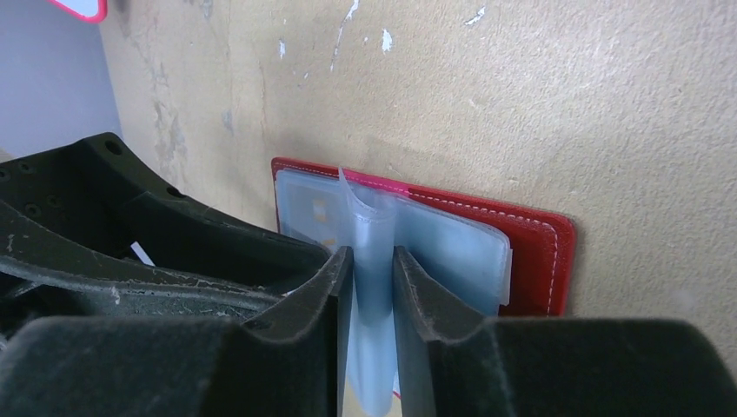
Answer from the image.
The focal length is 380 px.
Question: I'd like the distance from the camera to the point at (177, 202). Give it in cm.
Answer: 16.8 cm

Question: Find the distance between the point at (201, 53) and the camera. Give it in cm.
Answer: 25.2 cm

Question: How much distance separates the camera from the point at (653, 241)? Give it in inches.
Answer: 3.6 in

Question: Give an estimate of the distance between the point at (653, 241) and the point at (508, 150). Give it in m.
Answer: 0.043 m

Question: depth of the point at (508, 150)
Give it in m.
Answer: 0.112 m

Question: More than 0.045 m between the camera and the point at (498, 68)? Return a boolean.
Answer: True

